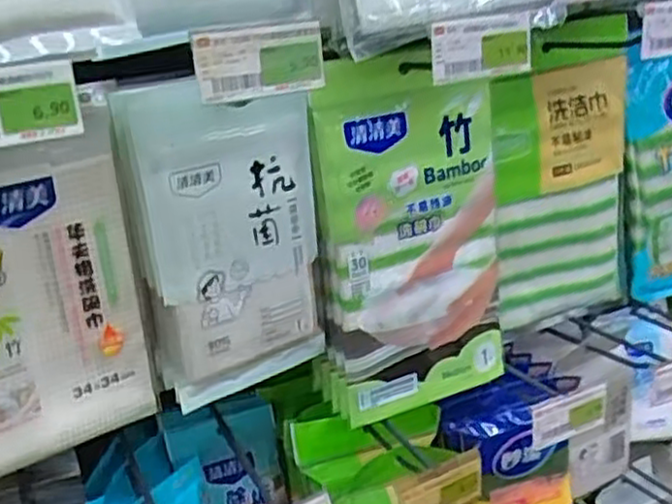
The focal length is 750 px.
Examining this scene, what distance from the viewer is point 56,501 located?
2.190 feet

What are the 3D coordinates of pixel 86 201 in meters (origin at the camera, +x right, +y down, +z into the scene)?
(-0.175, -0.036, 0.518)

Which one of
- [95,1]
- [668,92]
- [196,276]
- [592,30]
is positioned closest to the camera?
[95,1]

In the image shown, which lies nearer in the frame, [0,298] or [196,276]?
[0,298]

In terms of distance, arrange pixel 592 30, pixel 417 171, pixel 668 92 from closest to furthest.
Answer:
1. pixel 417 171
2. pixel 592 30
3. pixel 668 92

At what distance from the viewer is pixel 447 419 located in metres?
0.738

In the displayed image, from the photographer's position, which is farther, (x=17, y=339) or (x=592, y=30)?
(x=592, y=30)

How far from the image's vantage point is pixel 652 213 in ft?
2.687

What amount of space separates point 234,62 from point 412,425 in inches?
16.86

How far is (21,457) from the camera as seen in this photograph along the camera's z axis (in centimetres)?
53.5

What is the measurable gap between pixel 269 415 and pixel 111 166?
33.8cm

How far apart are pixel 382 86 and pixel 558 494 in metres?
0.452

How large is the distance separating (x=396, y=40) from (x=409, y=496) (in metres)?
0.354

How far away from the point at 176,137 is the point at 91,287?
0.415ft

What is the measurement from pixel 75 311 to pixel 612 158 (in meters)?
0.543

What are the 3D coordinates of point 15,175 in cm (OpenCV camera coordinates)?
(-21.3, -5.1, 48.9)

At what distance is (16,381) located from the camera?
517 mm

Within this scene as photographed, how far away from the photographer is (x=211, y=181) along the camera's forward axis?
535 millimetres

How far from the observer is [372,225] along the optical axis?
2.024 ft

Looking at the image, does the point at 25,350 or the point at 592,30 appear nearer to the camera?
the point at 25,350

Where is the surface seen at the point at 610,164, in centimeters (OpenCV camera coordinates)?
(28.0, -9.0, 77.0)

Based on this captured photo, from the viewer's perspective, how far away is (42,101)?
38.9 cm

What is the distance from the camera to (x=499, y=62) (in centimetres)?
50.7
